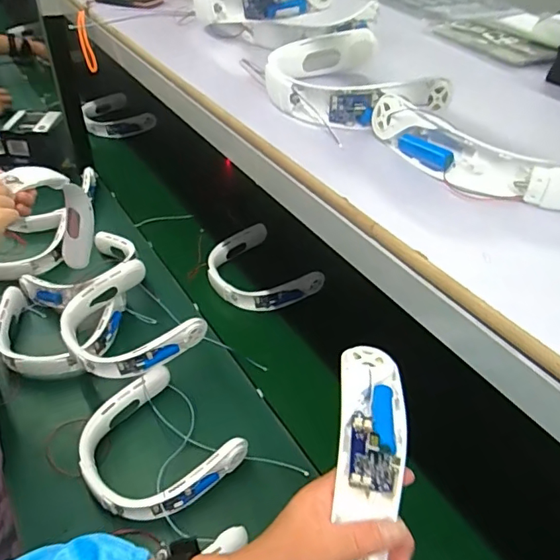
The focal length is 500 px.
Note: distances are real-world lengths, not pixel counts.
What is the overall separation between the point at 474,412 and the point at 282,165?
28.52 inches

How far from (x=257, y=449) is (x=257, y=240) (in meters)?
0.528

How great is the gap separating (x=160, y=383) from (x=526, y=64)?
0.785 m

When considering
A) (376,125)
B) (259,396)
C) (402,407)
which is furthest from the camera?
(259,396)

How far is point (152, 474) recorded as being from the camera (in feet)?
2.485

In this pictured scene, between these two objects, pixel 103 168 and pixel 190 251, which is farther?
pixel 103 168

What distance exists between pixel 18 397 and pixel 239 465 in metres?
0.400

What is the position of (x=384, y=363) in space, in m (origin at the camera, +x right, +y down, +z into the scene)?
(0.097, 0.077, 0.464)

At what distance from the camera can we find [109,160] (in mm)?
1596

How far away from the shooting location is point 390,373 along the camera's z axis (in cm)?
45.9

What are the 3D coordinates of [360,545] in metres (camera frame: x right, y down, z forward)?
(0.053, 0.175, 0.331)

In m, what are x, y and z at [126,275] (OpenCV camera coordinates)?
(-0.292, -0.009, 0.960)

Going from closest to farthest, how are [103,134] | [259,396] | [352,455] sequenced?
[352,455]
[259,396]
[103,134]

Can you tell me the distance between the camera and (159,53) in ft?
2.994

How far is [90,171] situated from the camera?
133.0 cm

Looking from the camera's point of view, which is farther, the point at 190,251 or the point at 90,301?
the point at 190,251

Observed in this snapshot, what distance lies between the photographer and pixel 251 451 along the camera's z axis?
81.1cm

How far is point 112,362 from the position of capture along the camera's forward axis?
2.680 feet

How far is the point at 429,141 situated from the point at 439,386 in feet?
2.290

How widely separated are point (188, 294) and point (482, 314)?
813 mm

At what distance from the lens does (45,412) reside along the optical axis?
0.848 meters

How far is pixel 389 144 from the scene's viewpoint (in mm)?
566
